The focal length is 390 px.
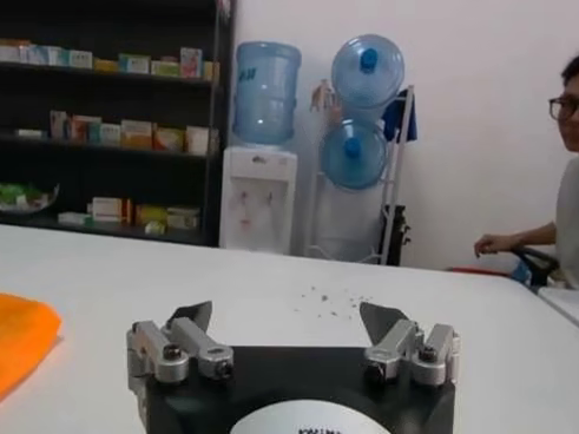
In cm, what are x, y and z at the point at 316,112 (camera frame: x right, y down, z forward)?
(11.3, -44.3, 165.2)

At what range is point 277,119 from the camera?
158.7 centimetres

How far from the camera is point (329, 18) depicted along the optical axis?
174.9 centimetres

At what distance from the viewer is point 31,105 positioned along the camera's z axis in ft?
5.993

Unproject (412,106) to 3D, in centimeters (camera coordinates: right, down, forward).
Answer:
(47.2, -42.6, 151.8)

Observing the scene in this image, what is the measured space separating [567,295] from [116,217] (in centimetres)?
178.9

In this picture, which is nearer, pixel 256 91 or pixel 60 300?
pixel 60 300

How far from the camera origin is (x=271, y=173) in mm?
1542

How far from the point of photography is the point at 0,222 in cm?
167.2

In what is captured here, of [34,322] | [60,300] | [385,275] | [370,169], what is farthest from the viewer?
[370,169]

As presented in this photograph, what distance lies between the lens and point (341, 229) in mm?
1963

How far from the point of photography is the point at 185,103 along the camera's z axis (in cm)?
182.8

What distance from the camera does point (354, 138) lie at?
4.655ft

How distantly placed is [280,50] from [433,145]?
876 mm

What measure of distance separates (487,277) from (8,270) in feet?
2.436

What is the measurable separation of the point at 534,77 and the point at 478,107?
0.893ft

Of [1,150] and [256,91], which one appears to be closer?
[256,91]

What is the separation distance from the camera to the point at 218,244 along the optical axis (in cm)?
180.2

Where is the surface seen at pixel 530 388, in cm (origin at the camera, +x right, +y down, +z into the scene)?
(23.6, 16.9, 38.9)

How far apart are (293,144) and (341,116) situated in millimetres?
261

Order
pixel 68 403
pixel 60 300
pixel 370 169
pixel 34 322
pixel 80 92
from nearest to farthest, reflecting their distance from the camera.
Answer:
1. pixel 68 403
2. pixel 34 322
3. pixel 60 300
4. pixel 370 169
5. pixel 80 92

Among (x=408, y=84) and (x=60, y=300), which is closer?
(x=60, y=300)

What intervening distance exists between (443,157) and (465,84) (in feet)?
1.118
